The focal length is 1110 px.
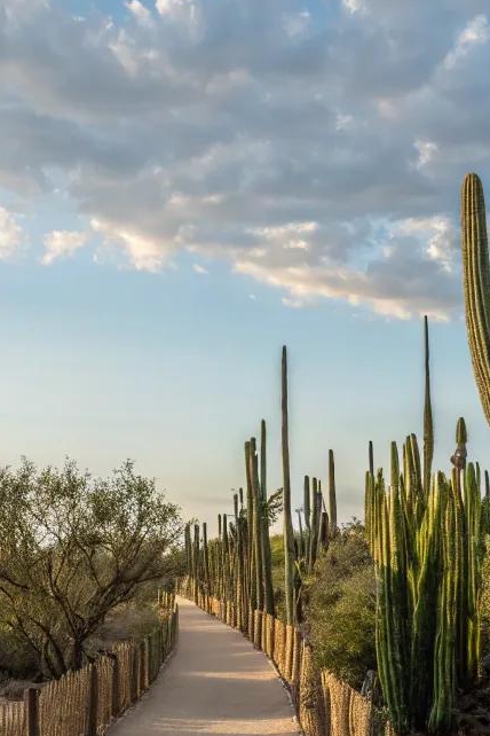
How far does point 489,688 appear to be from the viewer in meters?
12.1

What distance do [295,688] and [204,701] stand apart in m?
2.15

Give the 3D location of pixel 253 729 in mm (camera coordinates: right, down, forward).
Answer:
(120, 4898, 14636)

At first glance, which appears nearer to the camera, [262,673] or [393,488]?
[393,488]

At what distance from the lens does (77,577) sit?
18120mm

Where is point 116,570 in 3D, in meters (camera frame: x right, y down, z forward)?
(-2.17, 3.41, 18.48)

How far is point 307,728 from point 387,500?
10.9 feet

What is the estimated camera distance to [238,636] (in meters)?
36.0

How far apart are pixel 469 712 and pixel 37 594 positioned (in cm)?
840

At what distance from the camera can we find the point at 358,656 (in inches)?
570

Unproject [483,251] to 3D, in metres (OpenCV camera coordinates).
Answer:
(2.49, -1.18, 11.98)

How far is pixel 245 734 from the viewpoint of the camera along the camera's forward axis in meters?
14.2

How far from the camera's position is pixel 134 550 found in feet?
60.6

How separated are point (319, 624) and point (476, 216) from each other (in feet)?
22.6

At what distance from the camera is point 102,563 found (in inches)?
732

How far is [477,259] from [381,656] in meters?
4.37

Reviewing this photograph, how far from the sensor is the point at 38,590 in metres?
17.7

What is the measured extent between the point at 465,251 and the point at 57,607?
9756 mm

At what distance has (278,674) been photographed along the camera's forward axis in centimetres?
2219
